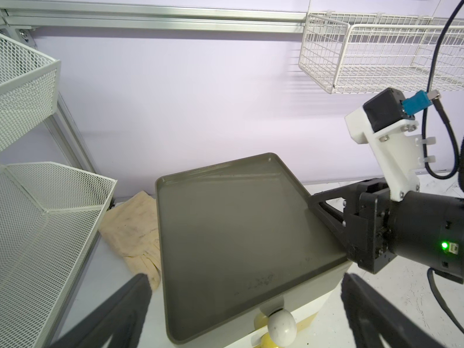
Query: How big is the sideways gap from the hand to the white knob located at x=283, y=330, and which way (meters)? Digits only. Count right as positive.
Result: 0.034
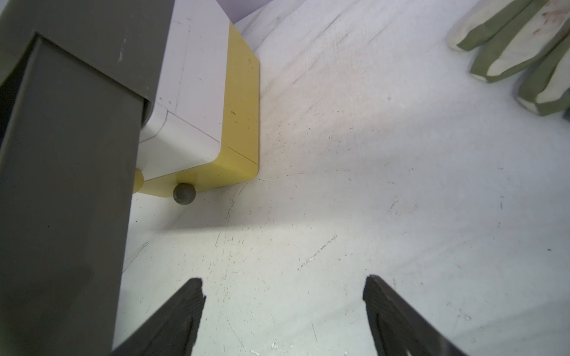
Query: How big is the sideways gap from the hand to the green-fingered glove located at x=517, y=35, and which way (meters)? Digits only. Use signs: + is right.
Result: 0.204
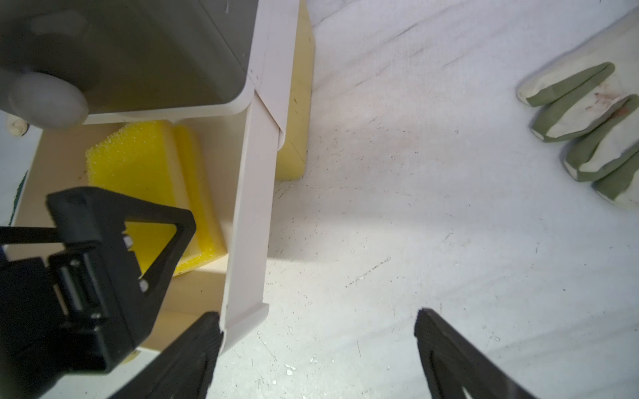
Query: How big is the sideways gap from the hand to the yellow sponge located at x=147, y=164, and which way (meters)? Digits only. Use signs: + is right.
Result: -0.131
